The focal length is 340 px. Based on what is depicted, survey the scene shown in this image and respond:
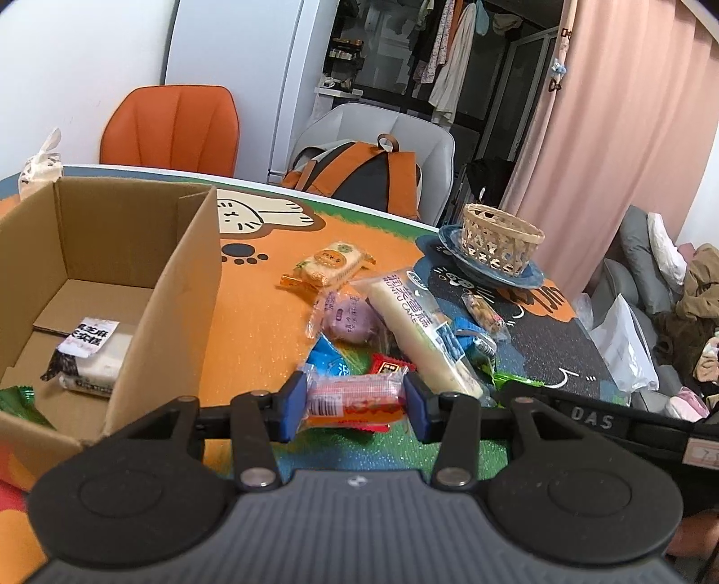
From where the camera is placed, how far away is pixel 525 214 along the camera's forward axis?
1.50 metres

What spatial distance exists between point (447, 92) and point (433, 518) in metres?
2.65

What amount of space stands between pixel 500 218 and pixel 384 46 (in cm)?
312.5

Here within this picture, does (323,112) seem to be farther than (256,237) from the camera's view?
Yes

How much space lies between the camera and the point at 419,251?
0.45 metres

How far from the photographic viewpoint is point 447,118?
2.20 metres

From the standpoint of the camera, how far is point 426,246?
1.534ft

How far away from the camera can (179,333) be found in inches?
5.57

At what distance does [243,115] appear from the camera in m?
0.98

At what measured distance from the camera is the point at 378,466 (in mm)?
186

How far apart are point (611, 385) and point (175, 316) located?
0.43 meters

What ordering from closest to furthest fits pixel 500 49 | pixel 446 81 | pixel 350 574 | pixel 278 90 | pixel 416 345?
pixel 350 574 < pixel 416 345 < pixel 278 90 < pixel 446 81 < pixel 500 49

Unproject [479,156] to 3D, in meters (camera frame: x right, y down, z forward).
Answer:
(1.195, -1.394, 2.899)

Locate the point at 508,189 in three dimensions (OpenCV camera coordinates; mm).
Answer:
(765, -552, 1497)

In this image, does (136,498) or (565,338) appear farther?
(565,338)

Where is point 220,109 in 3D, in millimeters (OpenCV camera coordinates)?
(-436, -612, 888)

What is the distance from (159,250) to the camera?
234mm

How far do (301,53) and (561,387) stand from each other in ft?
3.72

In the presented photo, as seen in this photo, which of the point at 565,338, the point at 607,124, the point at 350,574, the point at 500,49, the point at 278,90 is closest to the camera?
the point at 350,574

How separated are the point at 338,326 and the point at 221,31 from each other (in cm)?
116.7

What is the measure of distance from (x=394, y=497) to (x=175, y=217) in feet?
0.79

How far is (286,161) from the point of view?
1.09 metres

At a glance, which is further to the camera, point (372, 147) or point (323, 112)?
point (323, 112)
